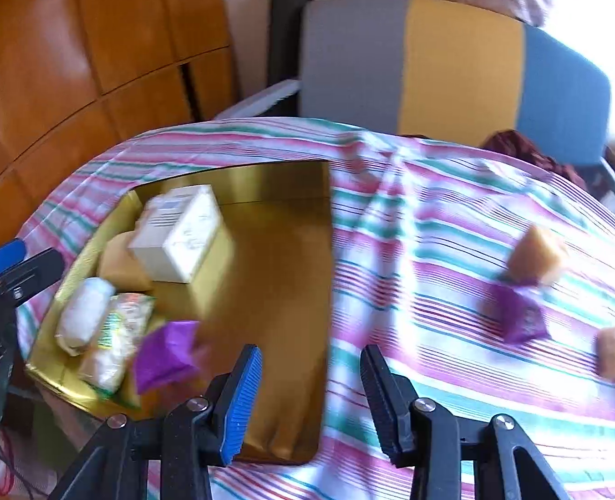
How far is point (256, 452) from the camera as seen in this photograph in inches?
5.89

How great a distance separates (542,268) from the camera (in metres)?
0.189

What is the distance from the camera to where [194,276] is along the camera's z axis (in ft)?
0.866

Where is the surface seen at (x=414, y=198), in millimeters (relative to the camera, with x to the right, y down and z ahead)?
(129, -65, 320)

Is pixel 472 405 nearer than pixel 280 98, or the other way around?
pixel 472 405

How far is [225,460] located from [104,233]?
324mm

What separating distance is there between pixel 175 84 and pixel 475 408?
131.1cm

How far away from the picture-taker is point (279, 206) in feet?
1.065

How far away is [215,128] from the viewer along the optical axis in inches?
21.26

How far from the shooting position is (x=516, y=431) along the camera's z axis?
0.165 ft

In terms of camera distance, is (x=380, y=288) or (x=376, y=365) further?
(x=380, y=288)

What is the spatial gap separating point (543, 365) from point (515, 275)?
0.305ft

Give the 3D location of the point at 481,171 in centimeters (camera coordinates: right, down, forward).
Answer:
(25.3, -12.0, 34.1)

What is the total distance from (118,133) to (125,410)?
0.981 m

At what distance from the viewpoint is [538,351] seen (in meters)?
0.173

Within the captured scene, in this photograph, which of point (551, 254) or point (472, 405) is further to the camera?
point (551, 254)

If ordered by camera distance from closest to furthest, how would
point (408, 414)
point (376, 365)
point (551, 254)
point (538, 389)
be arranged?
point (408, 414) → point (376, 365) → point (538, 389) → point (551, 254)

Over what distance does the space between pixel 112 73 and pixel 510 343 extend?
119.9 centimetres

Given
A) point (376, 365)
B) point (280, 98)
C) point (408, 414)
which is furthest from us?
point (280, 98)

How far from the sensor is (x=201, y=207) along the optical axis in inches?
10.96

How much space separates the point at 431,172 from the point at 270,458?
38.7cm

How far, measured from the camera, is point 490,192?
31.9 cm

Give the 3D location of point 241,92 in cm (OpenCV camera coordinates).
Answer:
(-35.4, -85.5, 130.6)
